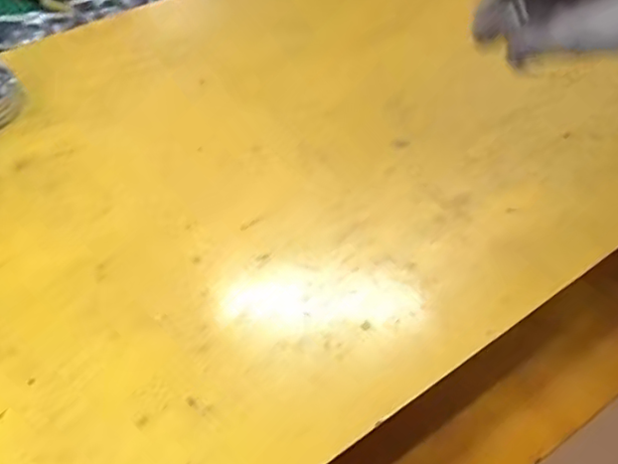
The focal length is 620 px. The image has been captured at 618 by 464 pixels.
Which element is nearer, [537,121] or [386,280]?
[386,280]

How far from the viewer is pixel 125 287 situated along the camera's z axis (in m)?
0.398

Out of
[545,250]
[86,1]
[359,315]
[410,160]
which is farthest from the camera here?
[86,1]

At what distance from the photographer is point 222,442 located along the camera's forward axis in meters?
0.323

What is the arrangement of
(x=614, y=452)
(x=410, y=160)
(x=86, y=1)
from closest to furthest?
1. (x=410, y=160)
2. (x=86, y=1)
3. (x=614, y=452)

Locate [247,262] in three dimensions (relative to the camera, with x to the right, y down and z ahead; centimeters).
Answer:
(-4.1, 2.2, 41.4)

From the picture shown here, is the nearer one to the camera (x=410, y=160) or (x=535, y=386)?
(x=535, y=386)

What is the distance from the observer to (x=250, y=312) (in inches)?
15.05

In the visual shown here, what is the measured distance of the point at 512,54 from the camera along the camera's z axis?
28.5cm

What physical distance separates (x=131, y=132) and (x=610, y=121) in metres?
0.377

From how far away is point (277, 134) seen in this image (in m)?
0.511

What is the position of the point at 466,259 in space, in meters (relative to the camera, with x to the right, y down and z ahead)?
(0.104, 0.019, 0.406)

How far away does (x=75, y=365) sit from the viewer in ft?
1.171

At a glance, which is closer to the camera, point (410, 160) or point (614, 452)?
point (410, 160)

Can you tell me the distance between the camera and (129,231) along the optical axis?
432 mm

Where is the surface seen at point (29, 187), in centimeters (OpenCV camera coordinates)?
(-20.5, -3.1, 46.9)

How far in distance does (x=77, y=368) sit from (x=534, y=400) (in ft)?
0.945

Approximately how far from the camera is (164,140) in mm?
499

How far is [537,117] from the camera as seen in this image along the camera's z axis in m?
0.499

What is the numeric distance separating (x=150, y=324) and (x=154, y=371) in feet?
0.117

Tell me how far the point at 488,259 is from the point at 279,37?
345 mm

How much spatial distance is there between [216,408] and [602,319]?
0.942ft

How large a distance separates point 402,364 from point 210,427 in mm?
118
